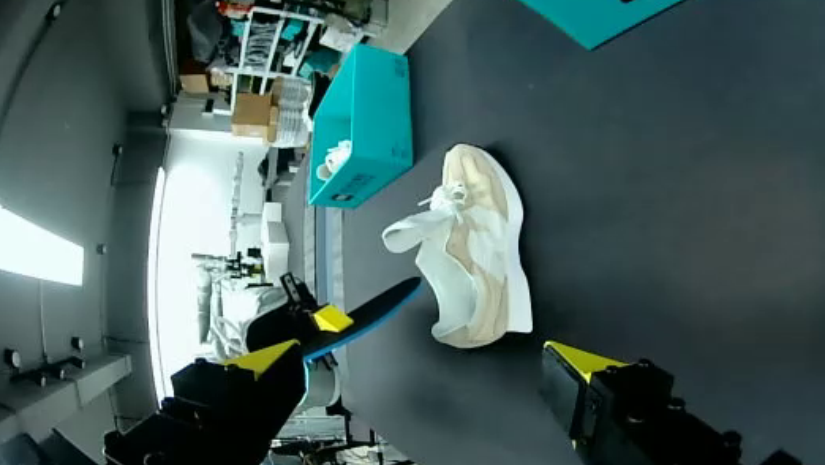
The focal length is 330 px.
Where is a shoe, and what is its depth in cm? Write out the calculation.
Location: (484, 253)
Endpoints: (435, 188), (512, 332)
Span in pixels = sqrt((512 - 435)**2 + (332 - 188)**2) = 163 px
Real span ~ 21.0 cm
Depth = focal length * real span / span in pixels = 330 * 21.0 / 163 = 42.5 cm
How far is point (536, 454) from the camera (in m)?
0.357
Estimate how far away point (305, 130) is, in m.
2.796
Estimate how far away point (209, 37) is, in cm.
248.4
